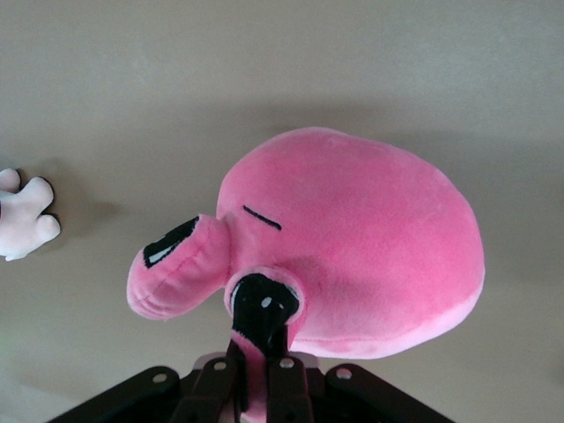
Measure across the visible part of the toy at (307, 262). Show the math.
Actual span ~ 12.7 cm
Edges: (227, 174), (391, 354)
Span in pixels = sqrt((391 - 227)**2 + (354 - 174)**2) = 244 px
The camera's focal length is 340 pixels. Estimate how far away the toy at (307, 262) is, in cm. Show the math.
Distance = focal length * actual span / span in pixels = 340 * 12.7 / 244 = 17.7 cm
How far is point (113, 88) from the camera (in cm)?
41.4
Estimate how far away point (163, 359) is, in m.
0.549
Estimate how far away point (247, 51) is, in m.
0.356
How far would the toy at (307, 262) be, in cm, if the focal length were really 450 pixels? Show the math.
Distance = focal length * actual span / span in pixels = 450 * 12.7 / 244 = 23.4 cm
